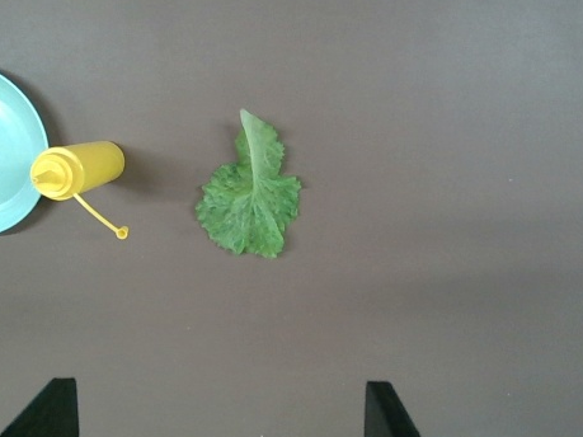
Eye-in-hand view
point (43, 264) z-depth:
23 in
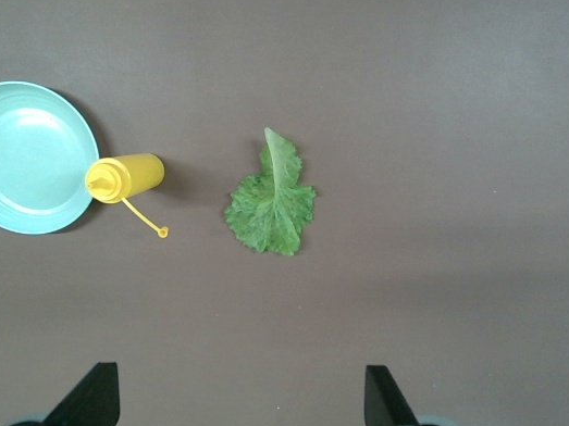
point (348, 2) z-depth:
21 in
